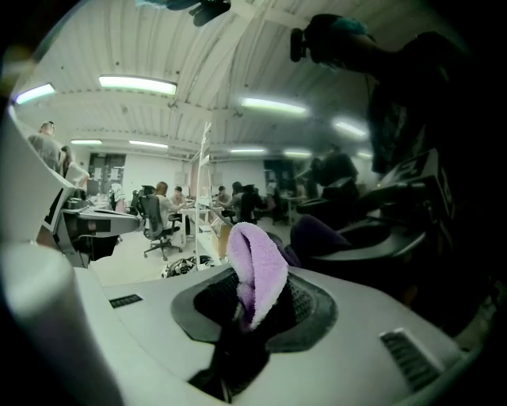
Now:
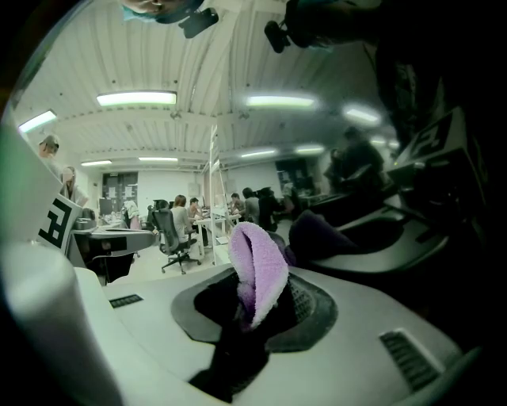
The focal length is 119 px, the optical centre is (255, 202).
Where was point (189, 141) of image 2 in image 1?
[182, 130]
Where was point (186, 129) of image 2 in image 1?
[180, 118]
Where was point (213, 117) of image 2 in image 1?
[208, 110]
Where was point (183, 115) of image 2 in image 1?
[179, 105]
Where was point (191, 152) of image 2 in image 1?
[182, 141]
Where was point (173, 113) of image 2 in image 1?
[171, 103]
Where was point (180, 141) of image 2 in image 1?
[172, 129]
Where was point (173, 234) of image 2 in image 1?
[158, 220]
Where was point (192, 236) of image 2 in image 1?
[176, 224]
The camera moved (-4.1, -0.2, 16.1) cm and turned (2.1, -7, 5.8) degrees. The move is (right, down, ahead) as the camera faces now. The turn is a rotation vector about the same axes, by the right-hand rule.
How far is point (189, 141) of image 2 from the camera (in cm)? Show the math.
In image 1: (182, 130)
Lens distortion: too large to triangulate
Depth by eye ≈ 317.4 cm
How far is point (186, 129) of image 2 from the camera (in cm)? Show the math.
In image 1: (180, 118)
Lens distortion: too large to triangulate
Depth by eye ≈ 259.8 cm
